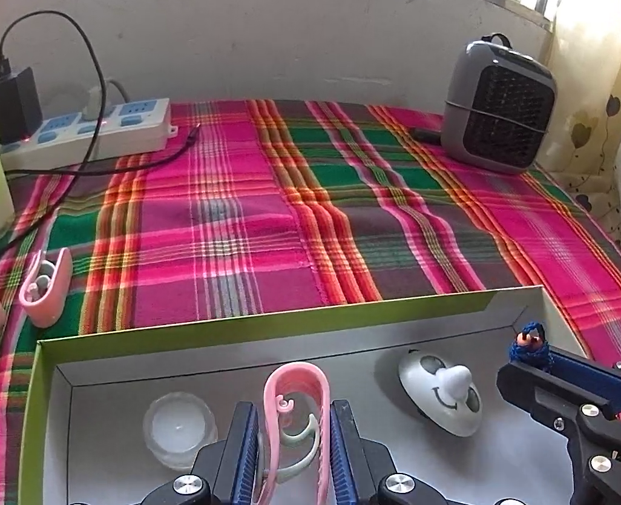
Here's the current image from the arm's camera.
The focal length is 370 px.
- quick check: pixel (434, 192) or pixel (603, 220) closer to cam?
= pixel (434, 192)
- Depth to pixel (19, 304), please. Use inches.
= 6.3
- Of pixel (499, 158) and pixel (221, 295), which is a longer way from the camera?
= pixel (499, 158)
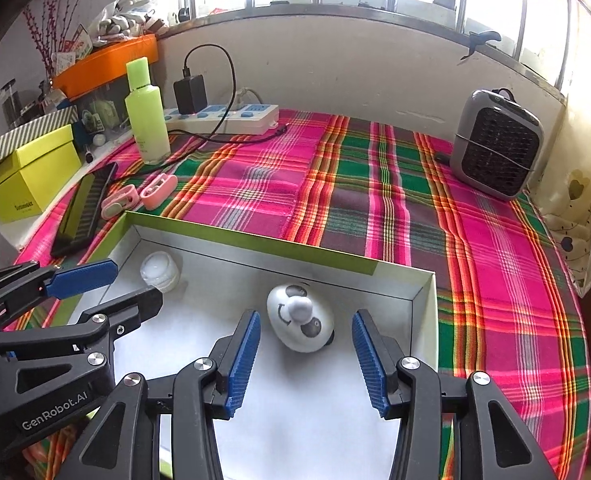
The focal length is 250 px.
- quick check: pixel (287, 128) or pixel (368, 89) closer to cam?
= pixel (287, 128)
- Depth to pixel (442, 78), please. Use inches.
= 13.4
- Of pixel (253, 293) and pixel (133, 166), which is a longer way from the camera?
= pixel (133, 166)
